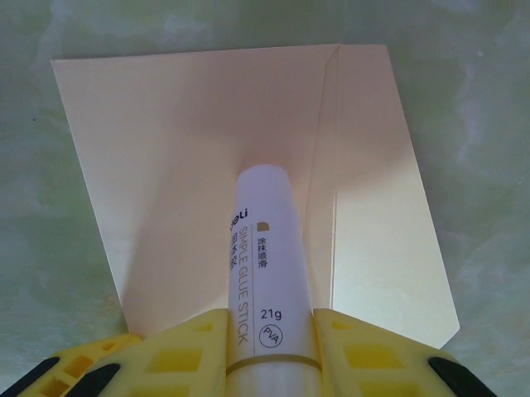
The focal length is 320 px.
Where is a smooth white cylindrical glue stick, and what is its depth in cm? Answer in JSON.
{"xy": [273, 355], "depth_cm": 7.4}
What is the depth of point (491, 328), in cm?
18.1
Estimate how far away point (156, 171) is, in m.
0.140
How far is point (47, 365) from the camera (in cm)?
14.7
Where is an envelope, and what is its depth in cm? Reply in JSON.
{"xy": [166, 127], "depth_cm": 13.3}
